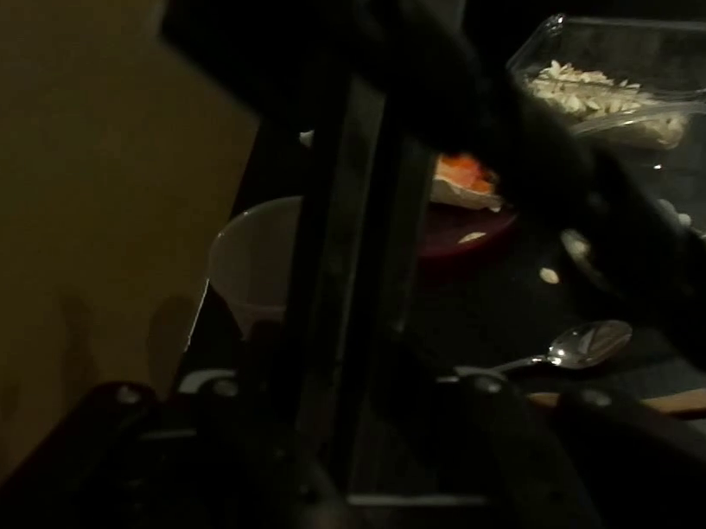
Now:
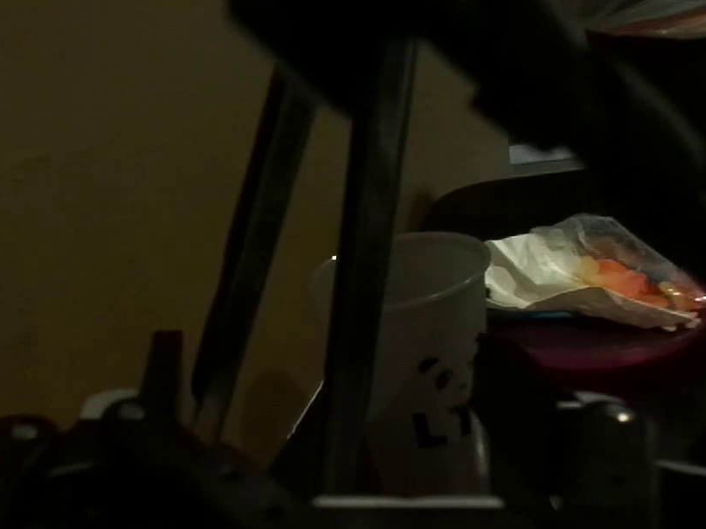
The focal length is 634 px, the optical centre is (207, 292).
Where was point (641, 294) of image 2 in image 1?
[476, 179]
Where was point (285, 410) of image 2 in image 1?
[181, 325]
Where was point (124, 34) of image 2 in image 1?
out of view
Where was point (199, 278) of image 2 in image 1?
[95, 253]
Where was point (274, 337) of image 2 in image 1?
[164, 267]
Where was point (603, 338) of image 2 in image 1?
[445, 222]
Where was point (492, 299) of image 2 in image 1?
hidden
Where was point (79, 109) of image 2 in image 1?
out of view
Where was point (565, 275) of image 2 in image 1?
hidden
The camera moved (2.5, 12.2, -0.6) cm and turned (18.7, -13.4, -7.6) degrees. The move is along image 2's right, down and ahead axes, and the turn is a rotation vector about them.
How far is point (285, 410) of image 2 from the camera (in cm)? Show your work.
In image 1: (181, 325)
Lens distortion: small
Corrected for the turn = (181, 325) rotated by (-18.7, 13.4, 7.6) degrees = (316, 553)
Parallax in y = 553 - 410 = 143 px
Pixels from centre = 553 - 292 = 261 px
Depth = (focal length · move down - pixels from centre · move ahead) / parallax = (634 · 12.2 - 261 · (-0.6)) / 143 = (7734.8 - (-156.6)) / 143 = 7891.4 / 143 = 55.2 cm
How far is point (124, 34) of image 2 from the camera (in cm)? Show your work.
In image 1: out of view, so can't triangulate
Depth by eye ≈ 36.9 cm
